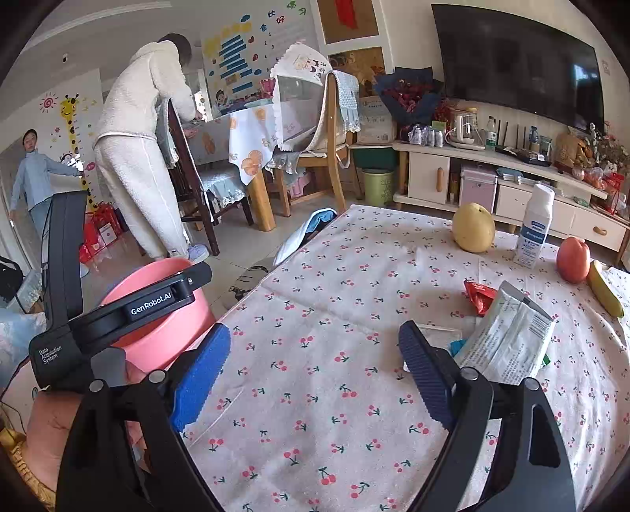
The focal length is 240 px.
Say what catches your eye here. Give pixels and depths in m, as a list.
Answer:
- counter (315, 413): 0.193 m
- crinkly white packet (508, 339): 0.178 m

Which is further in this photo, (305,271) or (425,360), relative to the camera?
(305,271)

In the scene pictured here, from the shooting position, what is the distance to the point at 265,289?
35.3 centimetres

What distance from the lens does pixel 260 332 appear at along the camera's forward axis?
0.286m

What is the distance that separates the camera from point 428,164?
1200mm

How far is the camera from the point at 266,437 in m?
0.176

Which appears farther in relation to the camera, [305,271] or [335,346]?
[305,271]

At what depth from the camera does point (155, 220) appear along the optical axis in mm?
996

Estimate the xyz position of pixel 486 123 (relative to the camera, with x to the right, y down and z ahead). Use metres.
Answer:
(1.062, -0.861, 1.061)

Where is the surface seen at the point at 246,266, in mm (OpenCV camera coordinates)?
(-375, 29, 1255)

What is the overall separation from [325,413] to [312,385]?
0.111 ft

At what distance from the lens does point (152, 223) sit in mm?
1001

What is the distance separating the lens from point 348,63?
129.4 cm

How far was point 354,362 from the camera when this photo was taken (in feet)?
0.774

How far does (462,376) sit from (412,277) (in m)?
0.277

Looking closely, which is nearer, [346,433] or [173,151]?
[346,433]

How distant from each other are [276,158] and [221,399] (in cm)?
143.9

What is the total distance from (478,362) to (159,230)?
1310mm
